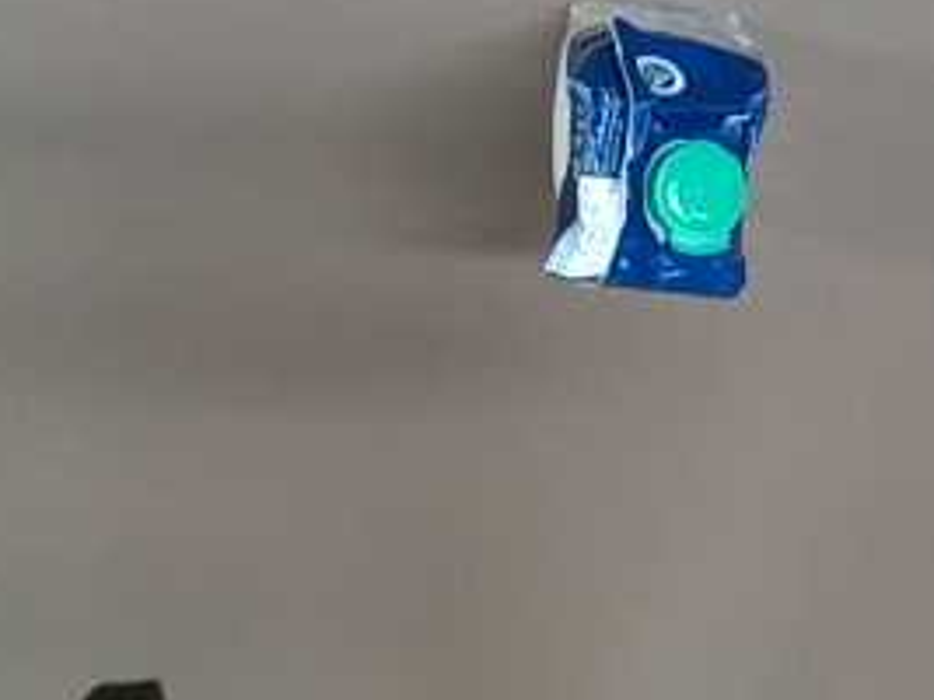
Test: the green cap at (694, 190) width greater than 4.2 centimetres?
no

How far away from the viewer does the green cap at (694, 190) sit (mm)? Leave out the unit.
428

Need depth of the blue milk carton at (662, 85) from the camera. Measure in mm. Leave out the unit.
439

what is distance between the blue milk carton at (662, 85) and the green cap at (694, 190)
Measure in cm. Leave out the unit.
3.7

